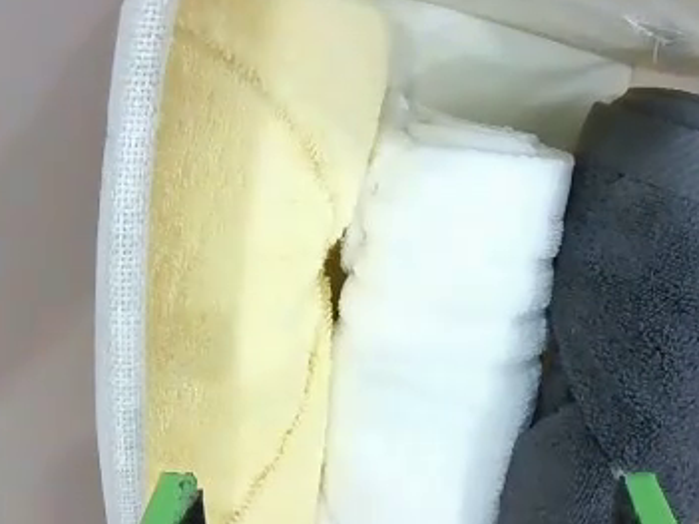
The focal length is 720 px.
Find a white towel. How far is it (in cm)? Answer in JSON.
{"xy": [453, 236], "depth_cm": 23.1}
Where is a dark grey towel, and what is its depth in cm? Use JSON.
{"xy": [656, 262], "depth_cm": 22.8}
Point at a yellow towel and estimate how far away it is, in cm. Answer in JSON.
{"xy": [275, 76], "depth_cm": 19.2}
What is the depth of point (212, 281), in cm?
20.6
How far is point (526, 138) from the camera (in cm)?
23.6
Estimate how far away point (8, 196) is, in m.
0.242
